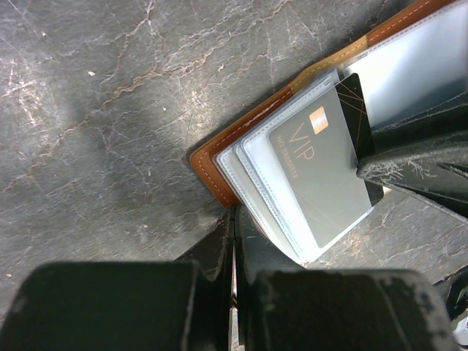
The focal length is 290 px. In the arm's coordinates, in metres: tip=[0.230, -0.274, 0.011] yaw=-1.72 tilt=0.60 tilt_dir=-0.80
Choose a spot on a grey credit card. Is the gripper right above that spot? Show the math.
Grey credit card: at (312, 145)
Where the gripper would land: (231, 210)
Offset right in the image ≈ 0.035 m
Offset up in the image ≈ 0.036 m
Image right, in the arm's axes = (cos(yaw), sin(yaw)) = (cos(-1.72), sin(-1.72)) = (-0.149, -0.989)
Image up, in the arm's axes = (-sin(yaw), cos(yaw)) = (0.989, -0.149)
Move = offset right × image right + offset up × image up = 0.035 × (-0.149, -0.989) + 0.036 × (0.989, -0.149) = (0.030, -0.040) m
Goal = tip + move = (0.230, -0.274) + (0.030, -0.040) = (0.260, -0.314) m
Length of the move = √(0.030² + (-0.040)²) = 0.050 m
Lined up (within 0.02 m)? 0.050 ≥ 0.02, so no
